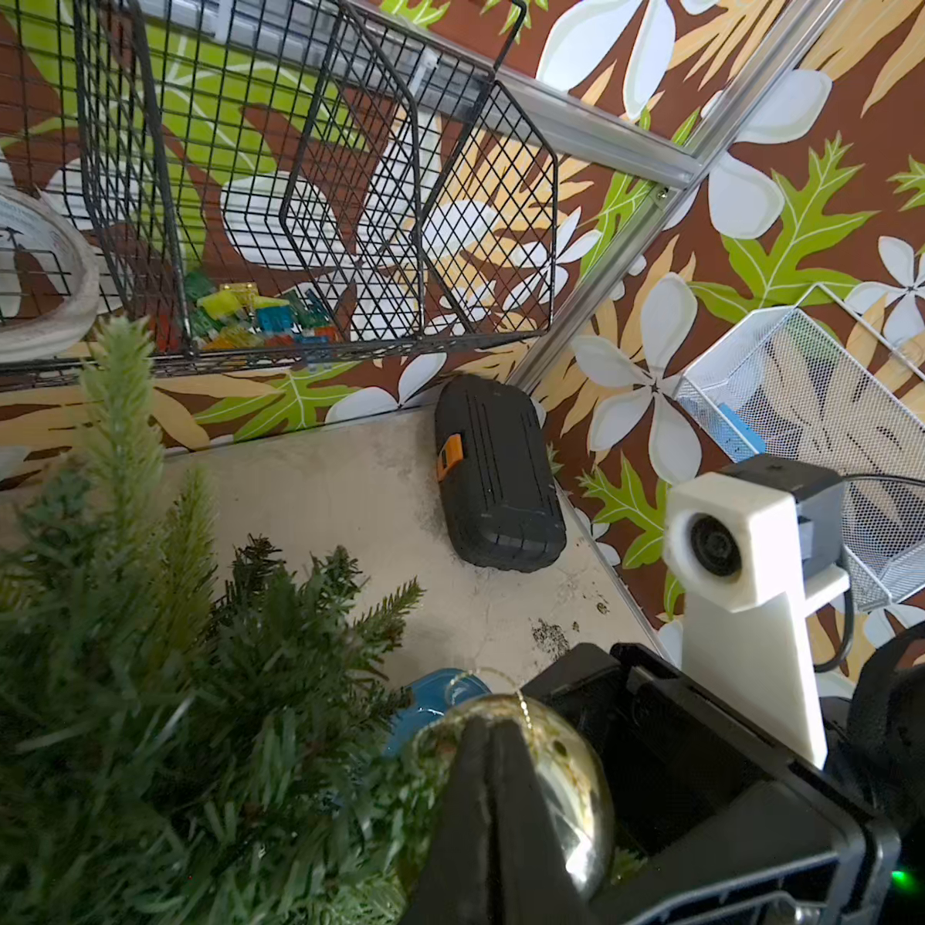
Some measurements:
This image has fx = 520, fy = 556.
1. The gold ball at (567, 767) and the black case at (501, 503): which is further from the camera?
The more distant is the black case.
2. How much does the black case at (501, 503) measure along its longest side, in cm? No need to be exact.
25 cm.
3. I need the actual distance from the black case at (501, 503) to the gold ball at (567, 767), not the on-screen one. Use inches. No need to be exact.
About 19 in.
